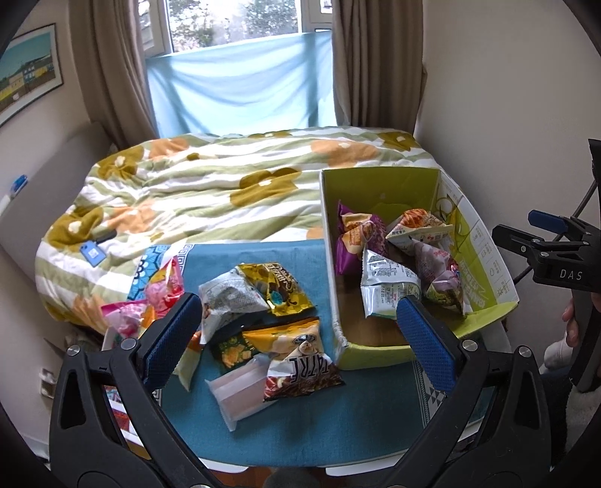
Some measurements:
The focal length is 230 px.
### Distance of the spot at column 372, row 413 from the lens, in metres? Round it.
0.22 metres

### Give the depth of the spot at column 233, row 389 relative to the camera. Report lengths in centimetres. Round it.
23 centimetres

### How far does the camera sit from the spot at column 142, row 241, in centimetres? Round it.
69 centimetres

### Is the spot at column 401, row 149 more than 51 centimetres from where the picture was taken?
Yes

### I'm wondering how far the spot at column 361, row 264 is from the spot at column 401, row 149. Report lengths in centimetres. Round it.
89 centimetres

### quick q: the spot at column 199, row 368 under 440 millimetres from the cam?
Yes

